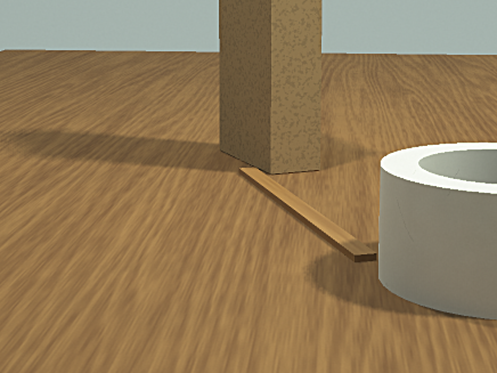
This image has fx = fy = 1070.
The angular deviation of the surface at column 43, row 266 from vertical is 90 degrees.
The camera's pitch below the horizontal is 13 degrees.
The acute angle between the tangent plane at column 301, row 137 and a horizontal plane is 90 degrees.
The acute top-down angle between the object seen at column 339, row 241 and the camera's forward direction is 15 degrees.
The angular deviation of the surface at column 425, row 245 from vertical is 0 degrees.
